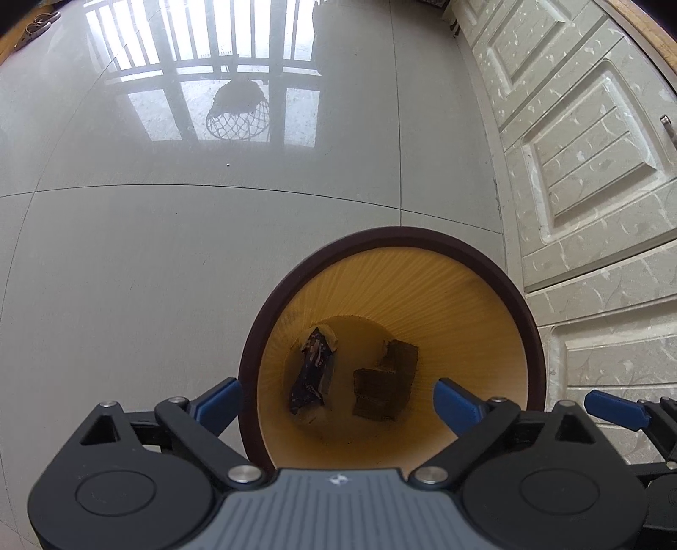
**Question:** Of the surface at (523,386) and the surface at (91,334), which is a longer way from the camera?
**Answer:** the surface at (91,334)

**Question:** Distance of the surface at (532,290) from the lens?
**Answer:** ~44.9 cm

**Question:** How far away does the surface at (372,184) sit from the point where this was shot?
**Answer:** ~53.9 cm

